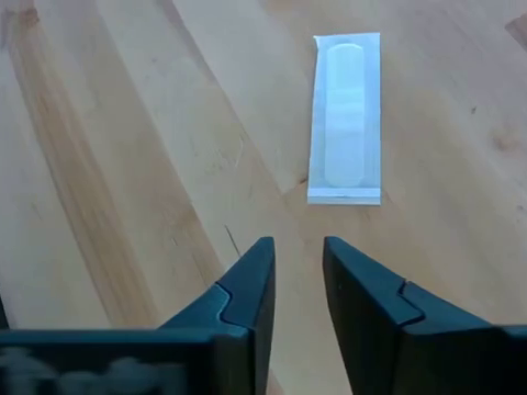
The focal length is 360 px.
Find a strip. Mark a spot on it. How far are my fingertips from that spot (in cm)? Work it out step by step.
Where the fingertips would meet: pixel (307, 256), depth ≈ 10.9 cm
Strip: pixel (346, 119), depth ≈ 17.8 cm
Ahead = object depth - fingertip depth = 17.8 - 10.9 = 6.9 cm
Right of the fingertips ≈ 2.6 cm
Down from the fingertips ≈ -5.7 cm
Distance = √(ahead² + right² + down²) = √(6.9² + 2.6² + (-5.7)²) = 9.3 cm
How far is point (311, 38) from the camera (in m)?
0.19
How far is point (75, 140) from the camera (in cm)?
22.6
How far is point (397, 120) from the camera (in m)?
0.17
